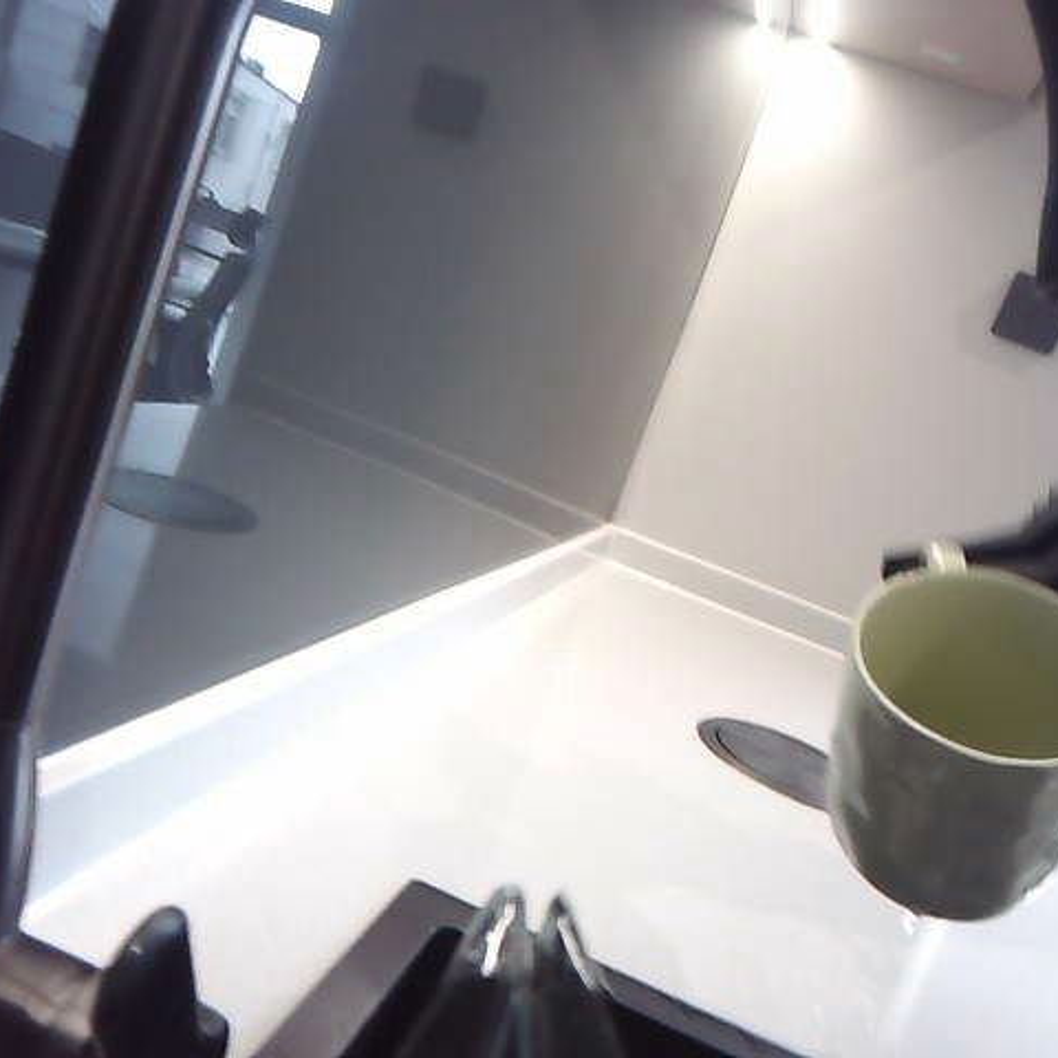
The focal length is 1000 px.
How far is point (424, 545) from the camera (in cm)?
73.0
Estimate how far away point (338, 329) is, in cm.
50.8
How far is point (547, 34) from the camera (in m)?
0.643
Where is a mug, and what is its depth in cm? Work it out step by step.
Location: (988, 693)
Edge pixels: (887, 894), (1032, 582)
Span in the image = √((1032 − 887)² + (894 − 582)²) = 344 px
True span ≈ 12.3 cm
Distance = focal length × true span ÷ span in the image = 1000 × 12.3 ÷ 344 = 35.8 cm
